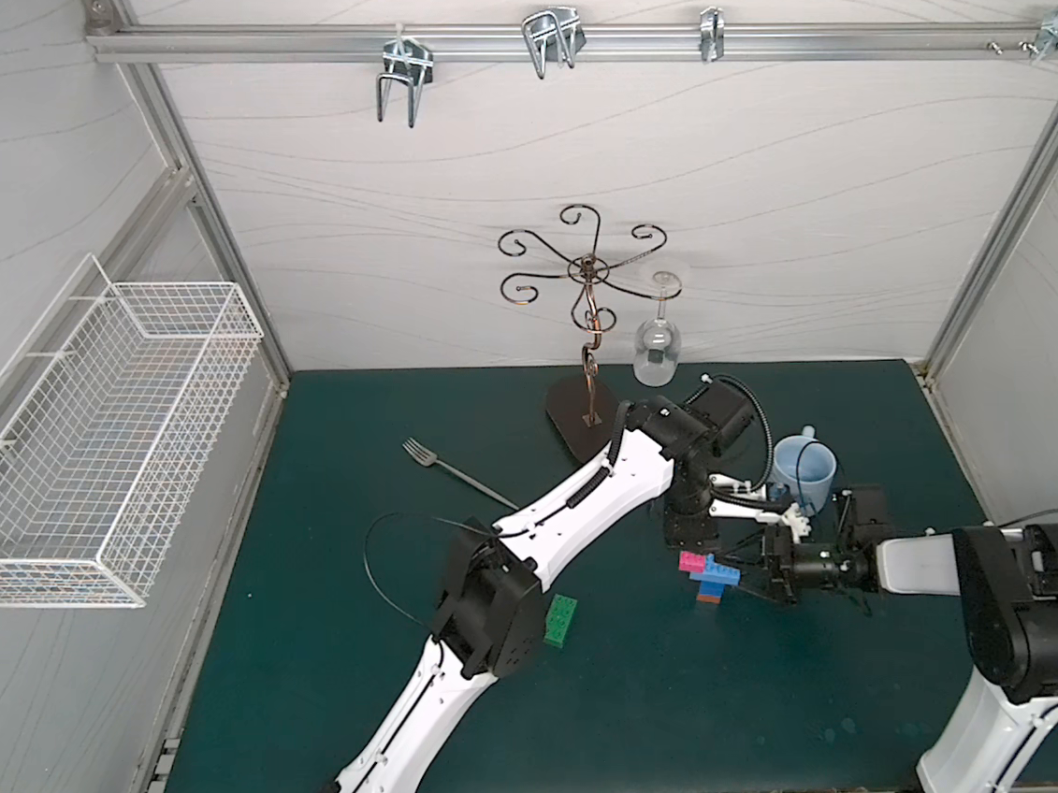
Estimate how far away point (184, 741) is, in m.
0.834
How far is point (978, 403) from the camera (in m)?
1.197
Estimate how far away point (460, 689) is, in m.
0.609
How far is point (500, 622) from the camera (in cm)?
57.5
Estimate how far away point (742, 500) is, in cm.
77.2
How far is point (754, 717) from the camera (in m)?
0.853
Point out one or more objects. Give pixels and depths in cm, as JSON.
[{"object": "copper stand pole", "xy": [588, 274], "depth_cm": 91.6}, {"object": "white wire basket", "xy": [75, 468], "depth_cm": 69.9}, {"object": "silver metal fork", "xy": [420, 453], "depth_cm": 113.3}, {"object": "wine glass hanging", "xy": [658, 349], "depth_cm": 100.1}]
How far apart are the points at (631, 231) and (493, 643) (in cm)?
60.6
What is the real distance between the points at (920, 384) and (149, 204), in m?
1.240
